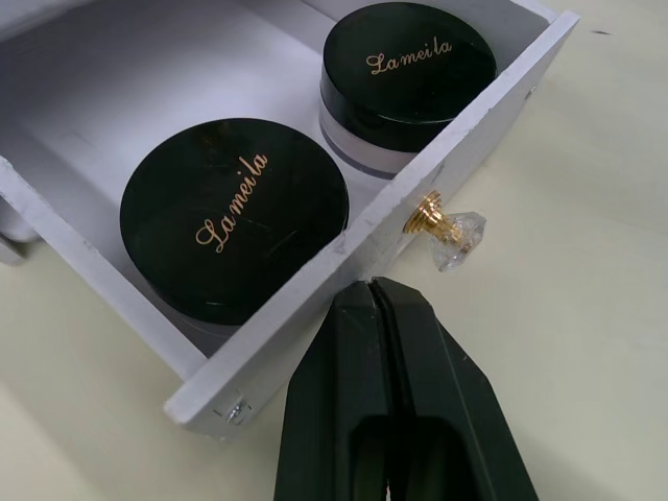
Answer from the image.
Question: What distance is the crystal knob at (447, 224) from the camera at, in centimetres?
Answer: 9.7 cm

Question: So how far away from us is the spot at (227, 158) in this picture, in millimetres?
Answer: 102 mm

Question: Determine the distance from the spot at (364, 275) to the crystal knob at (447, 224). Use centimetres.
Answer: 2.3 cm

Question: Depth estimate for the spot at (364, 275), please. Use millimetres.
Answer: 101 mm

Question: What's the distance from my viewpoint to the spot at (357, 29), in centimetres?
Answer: 12.2 cm

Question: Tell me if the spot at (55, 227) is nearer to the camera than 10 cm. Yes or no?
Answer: Yes

